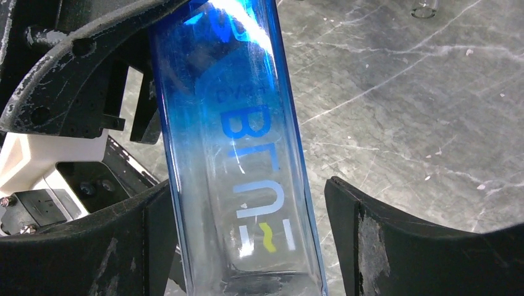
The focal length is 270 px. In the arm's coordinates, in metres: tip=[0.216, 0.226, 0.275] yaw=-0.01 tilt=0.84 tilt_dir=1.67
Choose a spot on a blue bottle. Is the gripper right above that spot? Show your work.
Blue bottle: pixel (249, 246)
Where the gripper would land: (256, 180)
Gap right in the image ≈ 0.003 m
Gap up in the image ≈ -0.022 m
Image right, in the arm's axes = (cos(yaw), sin(yaw)) = (cos(-0.01), sin(-0.01)) = (1.000, -0.010)
Image up, in the arm's axes = (-sin(yaw), cos(yaw)) = (0.010, 1.000)
Move = gap right × image right + gap up × image up = 0.003 × (1.000, -0.010) + (-0.022) × (0.010, 1.000) = (0.003, -0.022) m
Target = tip + move = (0.216, 0.226) + (0.003, -0.022) = (0.219, 0.204) m
Distance to move = √(0.003² + (-0.022)²) = 0.022 m
Lined up (within 0.02 m)? 0.022 ≥ 0.02, so no
